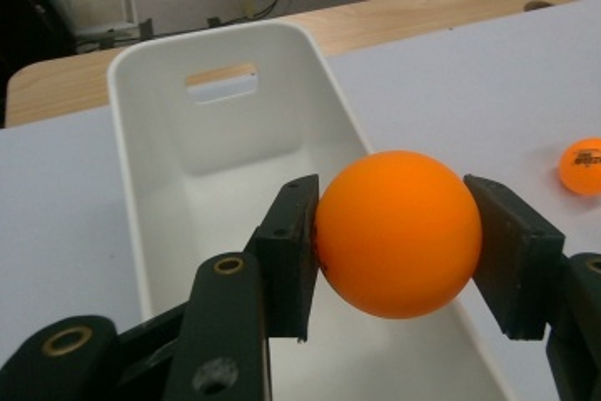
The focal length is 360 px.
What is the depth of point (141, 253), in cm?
12.3
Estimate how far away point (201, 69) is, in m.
0.199
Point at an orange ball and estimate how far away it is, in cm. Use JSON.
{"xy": [593, 161], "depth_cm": 23.8}
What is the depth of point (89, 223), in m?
0.233
